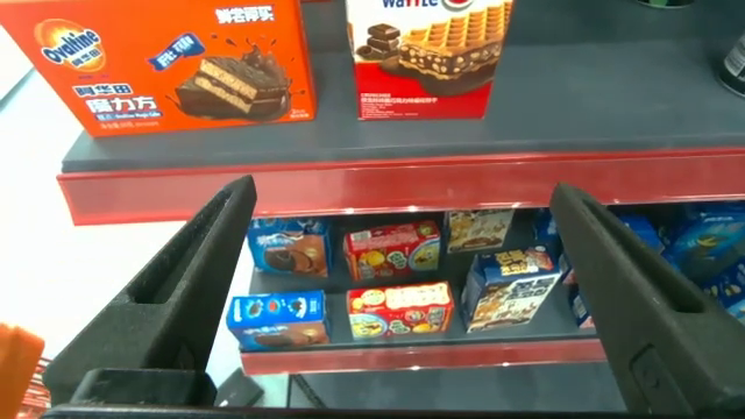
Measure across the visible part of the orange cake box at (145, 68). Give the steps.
True size ~ 16.4 cm
Endpoints: (36, 68), (310, 68)
Size in pixels = 310 - 36 = 274 px
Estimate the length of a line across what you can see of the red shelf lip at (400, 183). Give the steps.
True size ~ 3.6 cm
Endpoints: (400, 159), (402, 211)
Size in pixels = sqrt((402 - 400)**2 + (211 - 159)**2) = 52 px
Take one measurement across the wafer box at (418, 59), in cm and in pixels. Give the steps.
True size ~ 9.1 cm
Endpoints: (354, 59), (498, 59)
Size in pixels = 498 - 354 = 144 px
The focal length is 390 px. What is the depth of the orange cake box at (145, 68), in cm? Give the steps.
Depth = focal length * true size / size in pixels = 390 * 16.4 / 274 = 23.3 cm
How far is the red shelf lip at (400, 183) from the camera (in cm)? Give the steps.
Depth = focal length * true size / size in pixels = 390 * 3.6 / 52 = 27.0 cm
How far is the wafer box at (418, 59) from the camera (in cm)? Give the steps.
Depth = focal length * true size / size in pixels = 390 * 9.1 / 144 = 24.6 cm
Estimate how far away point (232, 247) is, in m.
0.109
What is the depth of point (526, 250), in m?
0.464
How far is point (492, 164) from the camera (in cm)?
26.1
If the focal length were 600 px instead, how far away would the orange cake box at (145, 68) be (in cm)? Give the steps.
Depth = focal length * true size / size in pixels = 600 * 16.4 / 274 = 35.9 cm
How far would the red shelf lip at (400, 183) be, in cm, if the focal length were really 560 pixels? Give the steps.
Depth = focal length * true size / size in pixels = 560 * 3.6 / 52 = 38.8 cm
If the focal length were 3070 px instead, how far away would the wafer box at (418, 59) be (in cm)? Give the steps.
Depth = focal length * true size / size in pixels = 3070 * 9.1 / 144 = 194.0 cm
